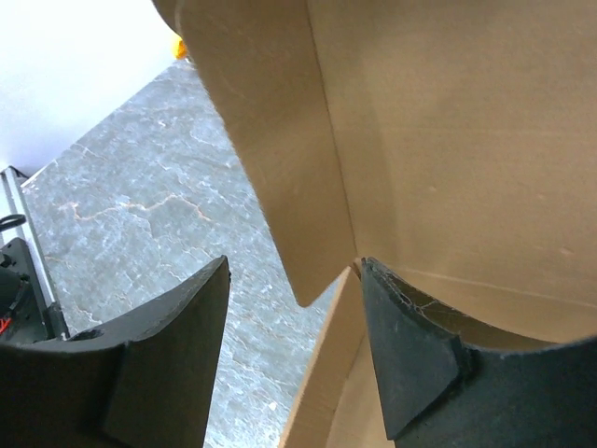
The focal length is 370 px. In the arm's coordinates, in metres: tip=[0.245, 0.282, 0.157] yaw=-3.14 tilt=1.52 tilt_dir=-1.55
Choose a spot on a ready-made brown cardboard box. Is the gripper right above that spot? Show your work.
Ready-made brown cardboard box: at (413, 134)
Where the gripper would land: (356, 358)
Gap right in the picture ≈ 0.058 m
Gap up in the picture ≈ 0.052 m
Picture right, in the arm's axes = (cos(yaw), sin(yaw)) = (cos(-3.14), sin(-3.14)) = (-1.000, -0.002)
Picture up, in the arm's axes = (-sin(yaw), cos(yaw)) = (0.002, -1.000)
Move = gap right × picture right + gap up × picture up = 0.058 × (-1.000, -0.002) + 0.052 × (0.002, -1.000) = (-0.058, -0.052) m
Goal = tip + move = (0.245, 0.282) + (-0.058, -0.052) = (0.187, 0.230) m
Length of the move = √((-0.058)² + (-0.052)²) = 0.078 m
Lined up (within 0.02 m)? 0.078 ≥ 0.02, so no
